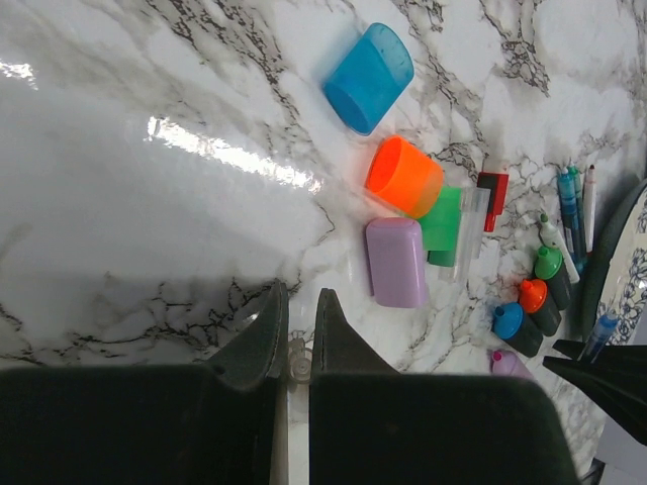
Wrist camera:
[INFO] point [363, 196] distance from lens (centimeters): 17
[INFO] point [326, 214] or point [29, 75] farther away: point [326, 214]
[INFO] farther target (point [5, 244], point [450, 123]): point [450, 123]
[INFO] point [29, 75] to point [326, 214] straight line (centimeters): 10
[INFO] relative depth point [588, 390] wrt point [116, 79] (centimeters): 18
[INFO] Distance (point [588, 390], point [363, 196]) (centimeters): 24
